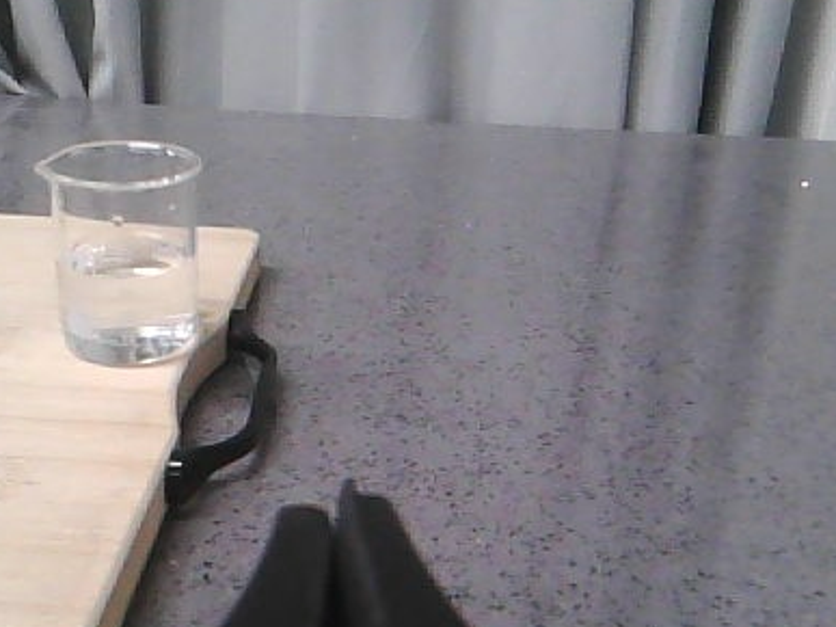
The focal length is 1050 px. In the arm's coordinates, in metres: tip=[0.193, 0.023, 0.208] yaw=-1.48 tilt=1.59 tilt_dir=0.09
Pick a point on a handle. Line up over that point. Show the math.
Handle: at (227, 420)
Spot straight below the gripper: below the picture
Gap right in the picture ≈ -0.035 m
Gap up in the picture ≈ 0.209 m
Picture right, in the arm's axes = (cos(yaw), sin(yaw)) = (cos(-1.48), sin(-1.48)) = (0.091, -0.996)
Picture up, in the arm's axes = (-sin(yaw), cos(yaw)) = (0.996, 0.091)
Move = gap right * picture right + gap up * picture up = -0.035 * (0.091, -0.996) + 0.209 * (0.996, 0.091) = (0.205, 0.054) m
Goal = tip + move = (0.193, 0.023) + (0.205, 0.054) = (0.398, 0.077) m
Distance to move = sqrt(0.205^2 + 0.054^2) = 0.212 m
Lined up before the move (within 0.02 m)? 0.212 >= 0.02, so no
